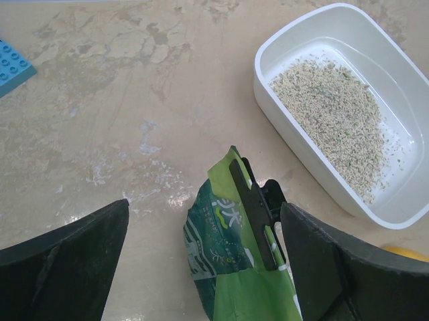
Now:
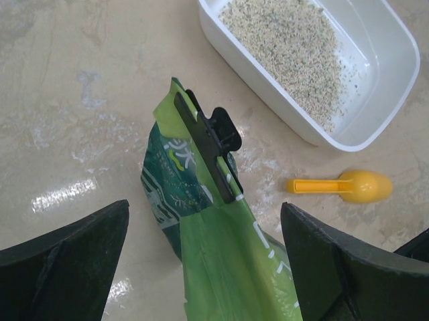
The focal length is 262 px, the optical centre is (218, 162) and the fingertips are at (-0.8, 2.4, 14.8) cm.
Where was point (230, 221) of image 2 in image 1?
[269, 288]
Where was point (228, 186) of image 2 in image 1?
[273, 254]
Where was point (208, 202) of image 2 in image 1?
[247, 264]
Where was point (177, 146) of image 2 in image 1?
[225, 205]
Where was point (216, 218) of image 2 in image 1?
[253, 282]
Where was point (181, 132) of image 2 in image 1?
[231, 194]
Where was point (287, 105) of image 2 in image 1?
[327, 172]
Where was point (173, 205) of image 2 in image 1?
[210, 259]
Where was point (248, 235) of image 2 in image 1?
[287, 309]
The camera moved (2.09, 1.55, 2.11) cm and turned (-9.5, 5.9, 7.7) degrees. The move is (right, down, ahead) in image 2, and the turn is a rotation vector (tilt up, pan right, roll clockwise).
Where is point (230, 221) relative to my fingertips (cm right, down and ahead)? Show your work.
In image 1: (269, 288)
Lens distortion: small
Corrected for the turn = (269, 288) rotated by (9.5, -5.9, -7.7) degrees = (252, 231)
Disparity in x = 252 - 230 = 22 px
Pixels from centre = 252 - 218 = 34 px
Depth = (focal length * move right - pixels from centre * move ahead) / disparity = (262 * 2.09 - 34 * 2.11) / 22 = (547.58 - 71.74) / 22 = 475.84 / 22 = 21.6 cm
Right of the camera = (x - centre x) * depth / focal length = (230 - 218) * 21.6 / 262 = 1.0 cm
Down from the camera = (y - centre y) * depth / focal length = (221 - 162) * 21.6 / 262 = 4.9 cm
From the fingertips = (right, down, depth) - fingertips = (1.0, 4.9, 21.6) - (-0.8, 2.4, 14.8) = (1.8, 2.5, 6.8) cm
If I closed now, would that point be between the fingertips? no
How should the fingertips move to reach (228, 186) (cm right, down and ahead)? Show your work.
In image 1: (273, 254)
Lens distortion: small
Corrected for the turn = (273, 254) rotated by (9.5, -5.9, -7.7) degrees = (252, 201)
Disparity in x = 252 - 228 = 24 px
Pixels from centre = 252 - 218 = 34 px
Depth = (focal length * move right - pixels from centre * move ahead) / disparity = (262 * 2.09 - 34 * 2.11) / 24 = (547.58 - 71.74) / 24 = 475.84 / 24 = 19.8 cm
Right of the camera = (x - centre x) * depth / focal length = (228 - 218) * 19.8 / 262 = 0.8 cm
Down from the camera = (y - centre y) * depth / focal length = (186 - 162) * 19.8 / 262 = 1.8 cm
From the fingertips = (right, down, depth) - fingertips = (0.8, 1.8, 19.8) - (-0.8, 2.4, 14.8) = (1.6, -0.6, 5.0) cm
If I closed now, would that point be between the fingertips? no
